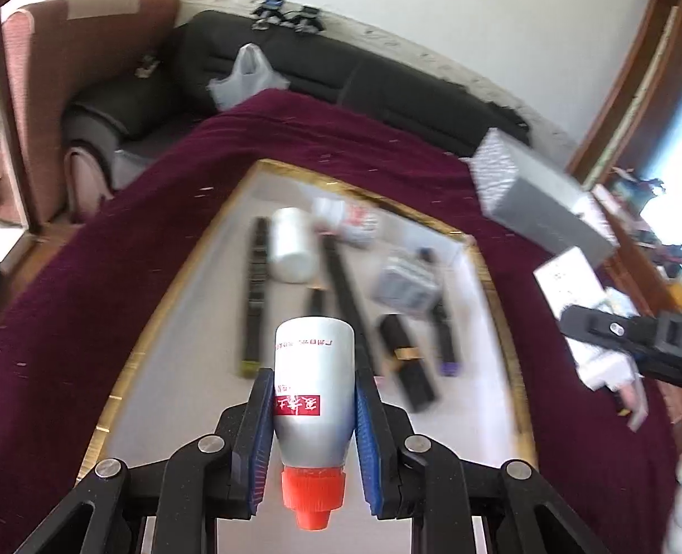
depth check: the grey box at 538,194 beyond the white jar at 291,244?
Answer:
Yes.
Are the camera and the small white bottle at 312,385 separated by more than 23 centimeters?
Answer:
No.
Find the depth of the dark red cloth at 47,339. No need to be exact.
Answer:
5 inches.
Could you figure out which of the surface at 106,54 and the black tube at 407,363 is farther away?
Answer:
The surface at 106,54.
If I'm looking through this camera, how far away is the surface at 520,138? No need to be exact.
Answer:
57 inches.
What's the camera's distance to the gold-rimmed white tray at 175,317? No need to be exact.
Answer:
7 inches.
